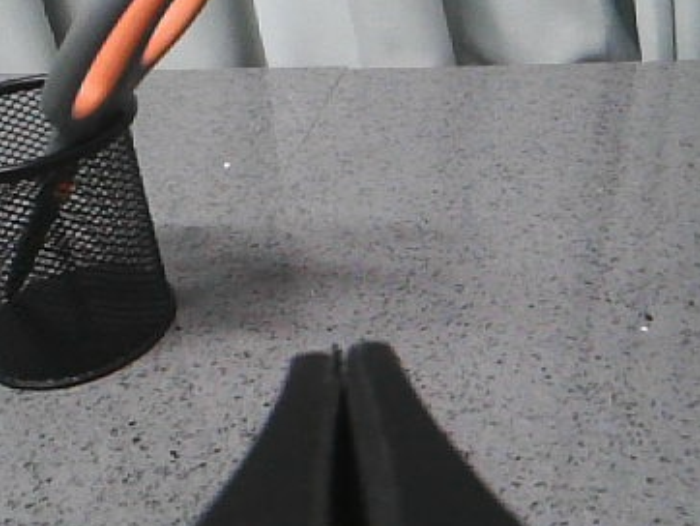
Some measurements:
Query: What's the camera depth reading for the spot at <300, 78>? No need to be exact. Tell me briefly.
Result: Looking through the camera, the spot at <300, 78> is about 60 cm away.
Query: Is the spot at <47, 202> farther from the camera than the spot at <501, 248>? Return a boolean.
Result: False
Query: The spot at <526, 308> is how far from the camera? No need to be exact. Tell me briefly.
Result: The spot at <526, 308> sits 38 cm from the camera.
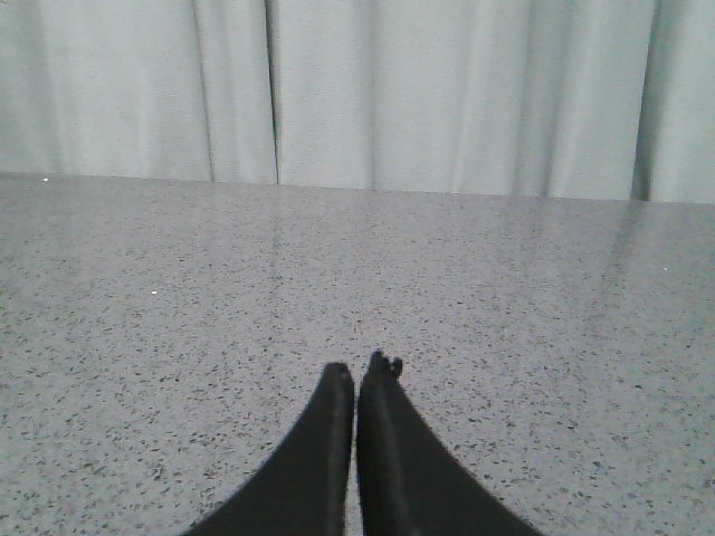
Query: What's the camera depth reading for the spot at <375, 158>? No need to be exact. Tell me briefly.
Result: Looking through the camera, the spot at <375, 158> is about 62 cm away.
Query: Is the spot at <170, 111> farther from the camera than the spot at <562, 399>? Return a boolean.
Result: True
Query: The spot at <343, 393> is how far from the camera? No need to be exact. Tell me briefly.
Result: The spot at <343, 393> sits 10 cm from the camera.
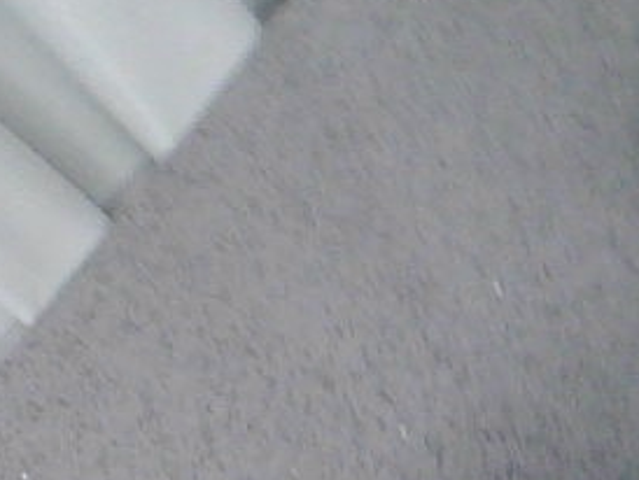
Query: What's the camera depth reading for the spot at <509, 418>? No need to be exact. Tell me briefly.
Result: Looking through the camera, the spot at <509, 418> is about 47 cm away.
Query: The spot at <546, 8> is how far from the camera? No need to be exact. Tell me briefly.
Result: The spot at <546, 8> sits 57 cm from the camera.
